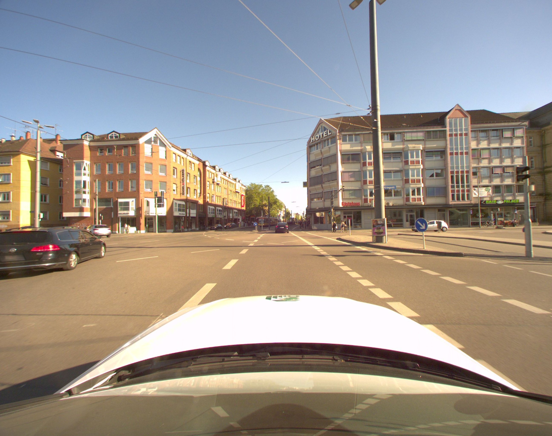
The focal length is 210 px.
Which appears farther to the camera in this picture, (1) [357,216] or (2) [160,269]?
(1) [357,216]

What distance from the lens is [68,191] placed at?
3706 centimetres

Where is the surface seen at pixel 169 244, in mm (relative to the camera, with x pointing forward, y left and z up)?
(16103, 8607, -2118)

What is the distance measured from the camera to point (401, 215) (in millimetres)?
39462

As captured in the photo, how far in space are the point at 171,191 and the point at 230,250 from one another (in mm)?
36335

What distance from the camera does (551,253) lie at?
7.86 metres

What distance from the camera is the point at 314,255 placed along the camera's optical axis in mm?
8462

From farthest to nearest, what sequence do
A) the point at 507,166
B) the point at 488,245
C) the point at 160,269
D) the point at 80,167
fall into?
the point at 80,167
the point at 507,166
the point at 488,245
the point at 160,269

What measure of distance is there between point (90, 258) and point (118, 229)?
121ft

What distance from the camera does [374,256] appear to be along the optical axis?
8.01 metres

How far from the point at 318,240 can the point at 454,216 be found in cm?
3359

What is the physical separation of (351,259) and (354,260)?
384 mm

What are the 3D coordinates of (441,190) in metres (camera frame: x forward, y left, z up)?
(33.23, -25.99, 4.19)

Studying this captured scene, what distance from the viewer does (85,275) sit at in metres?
6.12

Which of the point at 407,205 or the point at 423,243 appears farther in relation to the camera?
the point at 407,205

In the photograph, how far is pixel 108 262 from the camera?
8.49 metres

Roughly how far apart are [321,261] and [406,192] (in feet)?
129

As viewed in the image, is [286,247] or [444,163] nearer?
[286,247]

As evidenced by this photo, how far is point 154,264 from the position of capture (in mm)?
7758

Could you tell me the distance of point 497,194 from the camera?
32.9 meters

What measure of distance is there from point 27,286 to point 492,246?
1695 cm

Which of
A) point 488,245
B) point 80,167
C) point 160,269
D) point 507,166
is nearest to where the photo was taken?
point 160,269

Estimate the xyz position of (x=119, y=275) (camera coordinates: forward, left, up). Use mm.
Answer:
(6069, 4724, -1712)
